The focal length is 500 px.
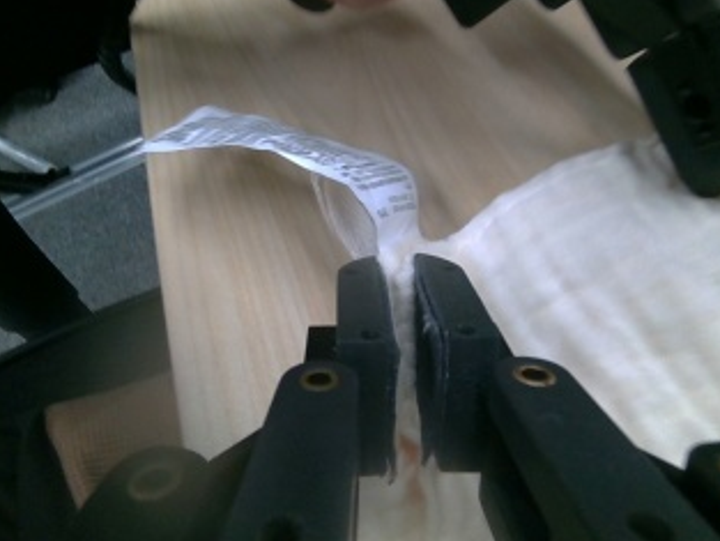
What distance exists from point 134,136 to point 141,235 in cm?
33.3

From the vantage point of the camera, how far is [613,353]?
0.113 meters

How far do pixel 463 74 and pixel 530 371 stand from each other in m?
0.126

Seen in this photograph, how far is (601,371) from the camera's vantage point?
0.112 m

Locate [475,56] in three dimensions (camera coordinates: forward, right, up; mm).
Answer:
(172, 40, 74)

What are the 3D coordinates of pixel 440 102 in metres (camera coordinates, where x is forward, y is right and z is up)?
(0.165, 0.026, 0.055)

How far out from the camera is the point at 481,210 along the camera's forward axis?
14.0cm

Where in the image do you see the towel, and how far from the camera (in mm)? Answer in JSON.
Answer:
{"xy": [672, 328], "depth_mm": 113}

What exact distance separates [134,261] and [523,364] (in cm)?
109.4

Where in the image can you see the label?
(288,148)

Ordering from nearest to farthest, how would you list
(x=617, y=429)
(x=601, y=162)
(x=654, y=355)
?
1. (x=617, y=429)
2. (x=654, y=355)
3. (x=601, y=162)

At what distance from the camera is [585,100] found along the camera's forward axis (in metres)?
0.151

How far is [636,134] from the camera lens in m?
0.141

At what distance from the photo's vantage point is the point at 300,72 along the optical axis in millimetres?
188

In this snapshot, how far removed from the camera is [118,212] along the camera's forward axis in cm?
112.6

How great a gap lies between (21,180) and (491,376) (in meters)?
1.474

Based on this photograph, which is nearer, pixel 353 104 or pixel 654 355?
pixel 654 355

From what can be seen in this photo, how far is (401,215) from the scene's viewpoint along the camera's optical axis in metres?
0.113

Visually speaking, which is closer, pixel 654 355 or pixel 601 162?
pixel 654 355
